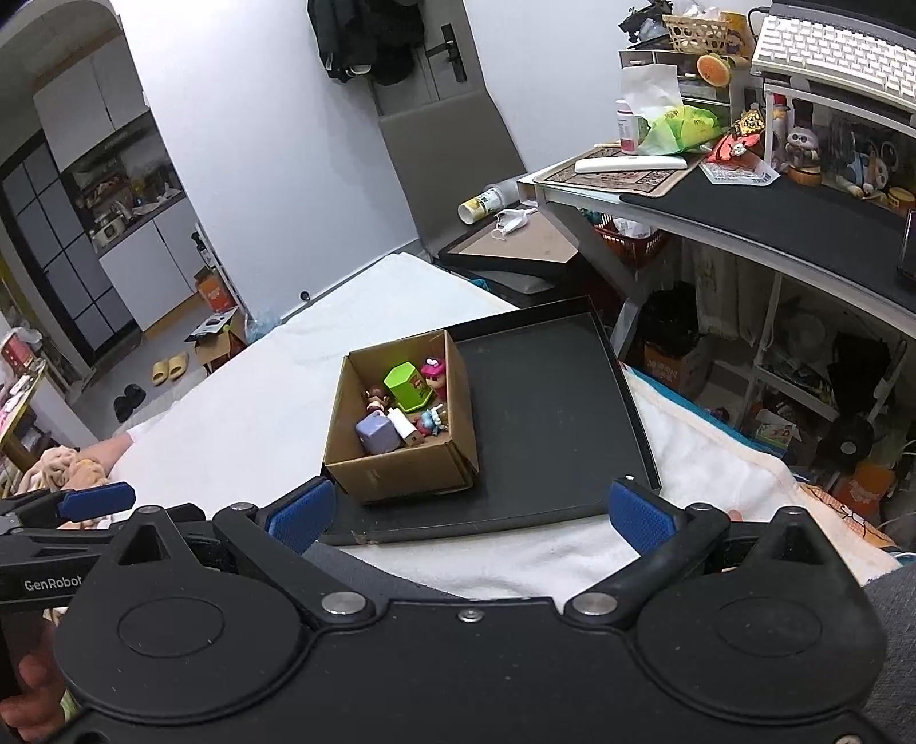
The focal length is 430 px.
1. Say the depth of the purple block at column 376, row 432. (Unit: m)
It's about 0.545 metres away.
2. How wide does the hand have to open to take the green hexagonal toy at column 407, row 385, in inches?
It's about 2.0 inches across.
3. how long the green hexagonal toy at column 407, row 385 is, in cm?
Roughly 7.5 centimetres at its longest.
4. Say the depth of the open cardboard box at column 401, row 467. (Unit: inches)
Maybe 18.4 inches.
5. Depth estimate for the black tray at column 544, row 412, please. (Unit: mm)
Depth: 573 millimetres.
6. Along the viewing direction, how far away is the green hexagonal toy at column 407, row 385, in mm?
Roughly 589 millimetres from the viewpoint.
